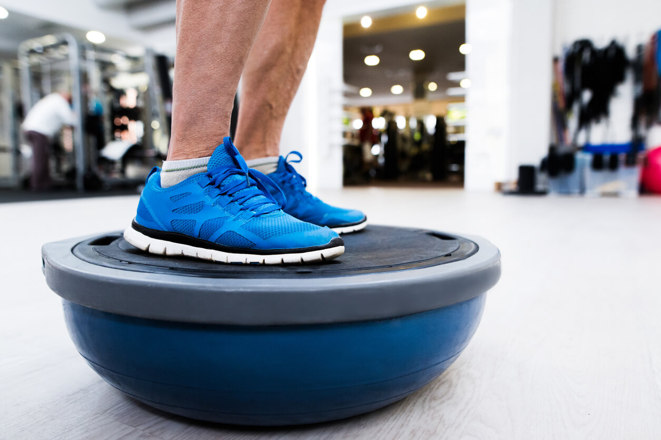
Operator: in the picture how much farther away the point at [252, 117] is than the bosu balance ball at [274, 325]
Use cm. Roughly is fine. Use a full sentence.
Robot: The camera's distance to the point at [252, 117] is greater than its distance to the bosu balance ball at [274, 325] by 51 cm.
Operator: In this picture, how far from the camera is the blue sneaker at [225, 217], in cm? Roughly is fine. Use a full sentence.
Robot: From the viewpoint of this photo, the blue sneaker at [225, 217] is 85 cm away.
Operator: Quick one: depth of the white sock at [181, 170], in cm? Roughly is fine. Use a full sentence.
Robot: Looking through the camera, the white sock at [181, 170] is about 90 cm away.
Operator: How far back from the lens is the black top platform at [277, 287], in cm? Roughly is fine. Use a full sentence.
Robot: Seen from the camera, the black top platform at [277, 287] lies at a depth of 66 cm.
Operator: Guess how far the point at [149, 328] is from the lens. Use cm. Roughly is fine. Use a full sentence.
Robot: The camera depth at the point at [149, 328] is 71 cm.
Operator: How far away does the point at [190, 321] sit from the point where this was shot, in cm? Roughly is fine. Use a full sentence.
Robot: The estimated depth of the point at [190, 321] from the camera is 68 cm.
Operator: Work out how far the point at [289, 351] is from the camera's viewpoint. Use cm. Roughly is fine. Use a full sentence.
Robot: The depth of the point at [289, 351] is 68 cm.
